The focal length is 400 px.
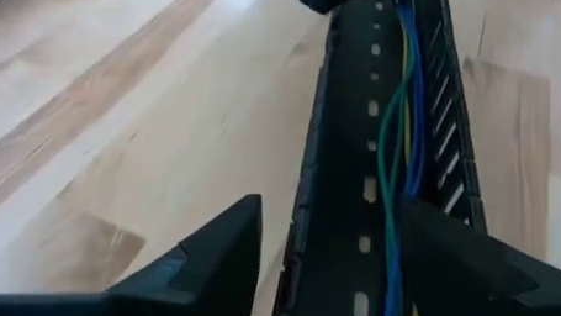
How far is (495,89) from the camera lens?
7.06 inches

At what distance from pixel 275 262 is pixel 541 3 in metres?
0.21

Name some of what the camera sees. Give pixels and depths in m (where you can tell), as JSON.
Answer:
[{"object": "cables", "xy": [400, 127]}, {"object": "tray", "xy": [370, 151], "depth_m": 0.154}]

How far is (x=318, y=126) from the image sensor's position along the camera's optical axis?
16.1 centimetres

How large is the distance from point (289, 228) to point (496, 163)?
87 millimetres

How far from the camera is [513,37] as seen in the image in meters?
0.20

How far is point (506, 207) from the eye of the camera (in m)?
0.14

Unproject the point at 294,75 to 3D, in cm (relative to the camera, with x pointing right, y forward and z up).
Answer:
(0.6, 18.6, 3.9)

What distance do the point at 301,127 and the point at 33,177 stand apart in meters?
0.11

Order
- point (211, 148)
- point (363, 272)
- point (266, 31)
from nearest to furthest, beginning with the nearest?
point (363, 272) < point (211, 148) < point (266, 31)

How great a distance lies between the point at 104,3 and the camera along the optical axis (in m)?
0.22

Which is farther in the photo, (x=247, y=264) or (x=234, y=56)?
(x=234, y=56)

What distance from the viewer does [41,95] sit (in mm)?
179

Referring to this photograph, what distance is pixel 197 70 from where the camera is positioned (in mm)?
188

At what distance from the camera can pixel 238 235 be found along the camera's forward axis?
8.0cm

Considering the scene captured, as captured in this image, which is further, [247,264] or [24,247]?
[24,247]

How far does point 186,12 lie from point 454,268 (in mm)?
191

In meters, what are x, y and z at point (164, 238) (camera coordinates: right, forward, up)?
(-0.040, 0.140, -0.028)
